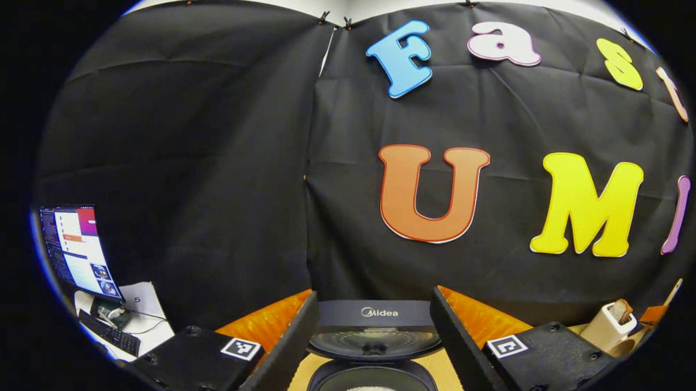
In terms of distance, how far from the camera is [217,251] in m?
0.648

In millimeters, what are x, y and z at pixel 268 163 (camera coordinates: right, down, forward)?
(-275, -122, 726)

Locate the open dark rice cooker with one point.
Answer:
(372, 386)

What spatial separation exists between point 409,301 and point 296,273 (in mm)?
664

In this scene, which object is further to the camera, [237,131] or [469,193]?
[237,131]

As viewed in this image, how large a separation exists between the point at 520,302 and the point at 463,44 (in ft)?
2.918

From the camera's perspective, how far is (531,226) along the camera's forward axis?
398mm

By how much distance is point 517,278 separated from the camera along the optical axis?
0.404 m

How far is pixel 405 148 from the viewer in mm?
626

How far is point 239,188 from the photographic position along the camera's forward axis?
676 mm

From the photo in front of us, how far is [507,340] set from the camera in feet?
0.178

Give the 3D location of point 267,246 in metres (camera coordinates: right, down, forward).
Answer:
(-0.284, 0.200, 0.726)

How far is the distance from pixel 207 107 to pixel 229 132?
128 mm

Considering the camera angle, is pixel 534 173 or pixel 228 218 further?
pixel 228 218

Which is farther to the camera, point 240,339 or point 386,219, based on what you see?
point 386,219

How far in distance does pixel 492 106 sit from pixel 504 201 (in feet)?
0.964

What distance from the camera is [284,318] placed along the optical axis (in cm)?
10.4

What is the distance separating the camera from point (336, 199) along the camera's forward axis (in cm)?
73.2
